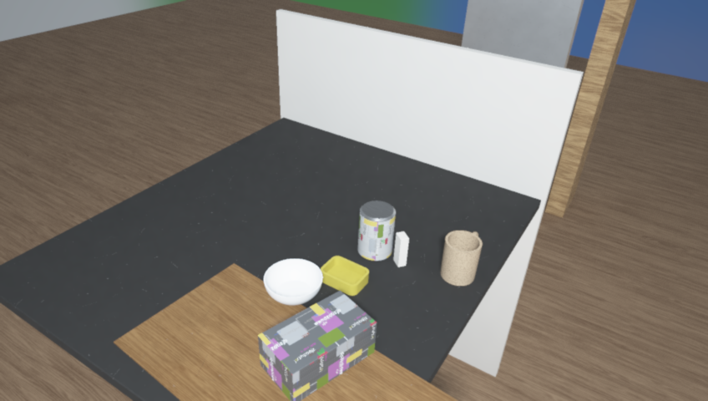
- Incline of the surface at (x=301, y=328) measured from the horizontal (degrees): 0
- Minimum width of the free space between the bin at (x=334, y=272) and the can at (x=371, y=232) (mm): 46
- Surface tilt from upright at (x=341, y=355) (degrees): 0
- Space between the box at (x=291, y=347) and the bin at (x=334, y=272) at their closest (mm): 71
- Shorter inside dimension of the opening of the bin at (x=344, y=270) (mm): 53
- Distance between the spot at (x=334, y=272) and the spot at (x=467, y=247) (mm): 278
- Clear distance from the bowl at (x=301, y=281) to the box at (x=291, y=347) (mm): 51
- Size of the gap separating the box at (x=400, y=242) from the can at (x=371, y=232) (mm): 11
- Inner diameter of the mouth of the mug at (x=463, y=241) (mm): 63
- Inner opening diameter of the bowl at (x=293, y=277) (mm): 106
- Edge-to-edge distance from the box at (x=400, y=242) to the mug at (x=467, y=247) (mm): 72
